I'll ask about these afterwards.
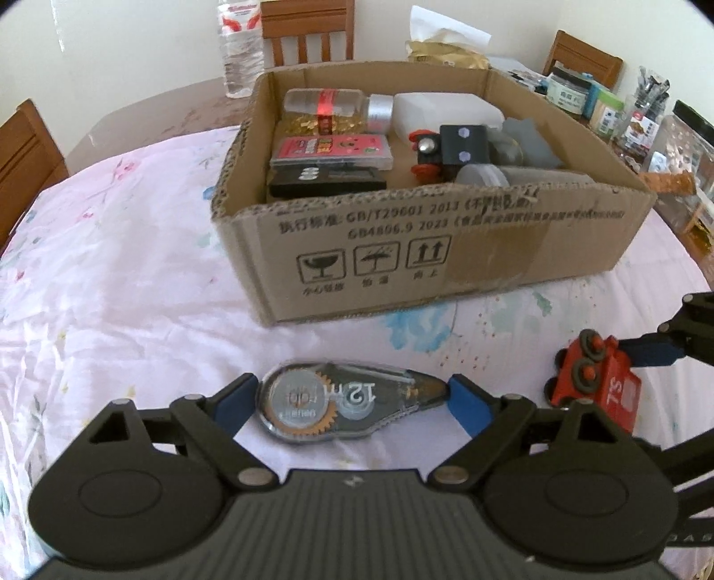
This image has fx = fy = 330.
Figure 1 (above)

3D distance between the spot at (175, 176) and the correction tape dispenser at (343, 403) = 26.2 centimetres
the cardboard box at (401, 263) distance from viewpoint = 14.9 centimetres
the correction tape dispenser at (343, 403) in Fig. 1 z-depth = 13.5 centimetres
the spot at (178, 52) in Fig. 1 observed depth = 81.3 centimetres
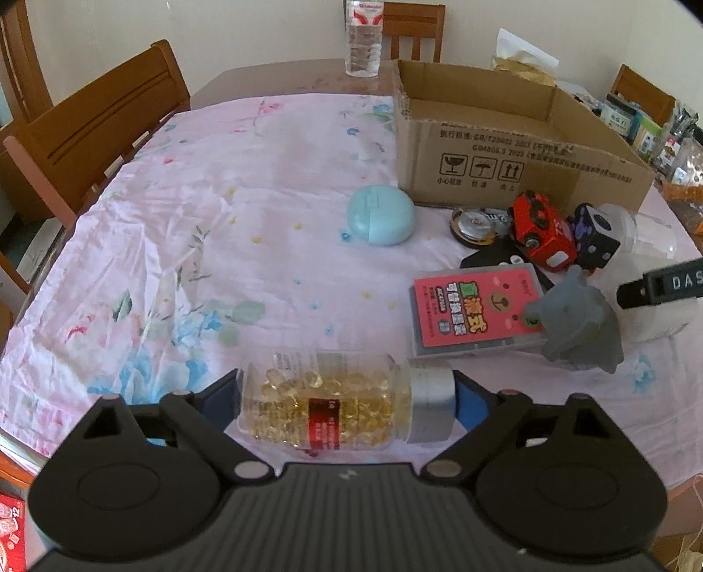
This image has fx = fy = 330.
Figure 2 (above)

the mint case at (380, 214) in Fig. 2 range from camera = 22.0 centimetres
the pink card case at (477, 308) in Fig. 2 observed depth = 17.9 centimetres
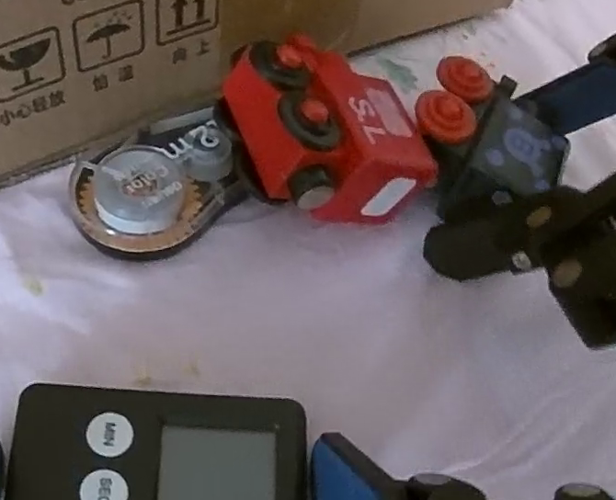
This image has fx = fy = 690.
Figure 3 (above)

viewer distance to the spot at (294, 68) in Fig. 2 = 54.4 centimetres
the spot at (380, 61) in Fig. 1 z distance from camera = 26.9 centimetres
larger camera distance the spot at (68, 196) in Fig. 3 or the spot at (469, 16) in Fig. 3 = the spot at (469, 16) in Fig. 3
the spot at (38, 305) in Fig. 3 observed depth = 16.9 centimetres
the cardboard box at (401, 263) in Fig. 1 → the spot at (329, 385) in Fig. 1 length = 6.3 centimetres
